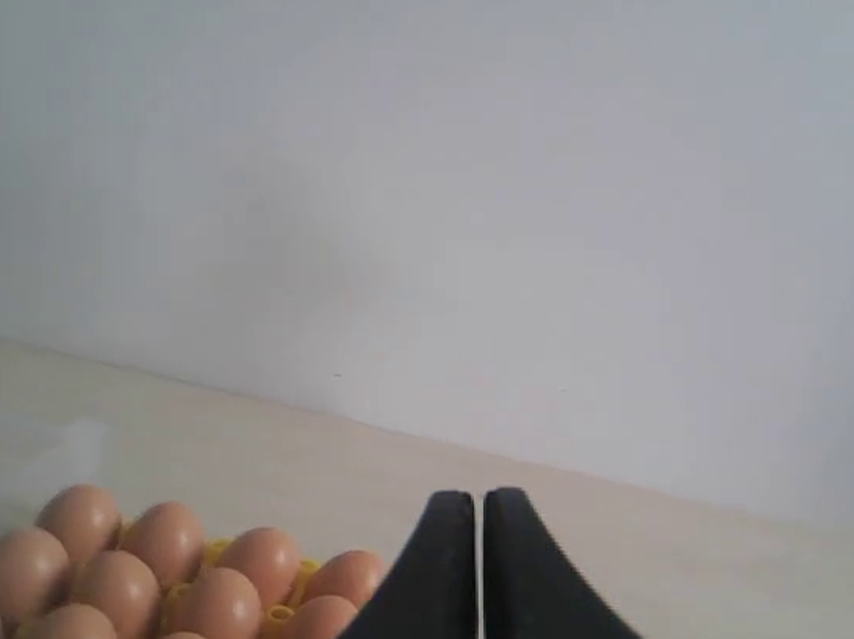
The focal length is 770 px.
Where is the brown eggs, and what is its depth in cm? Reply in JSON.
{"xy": [213, 611], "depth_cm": 34.8}
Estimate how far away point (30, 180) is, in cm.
67.7
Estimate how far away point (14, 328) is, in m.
0.72
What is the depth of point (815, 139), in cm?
61.7
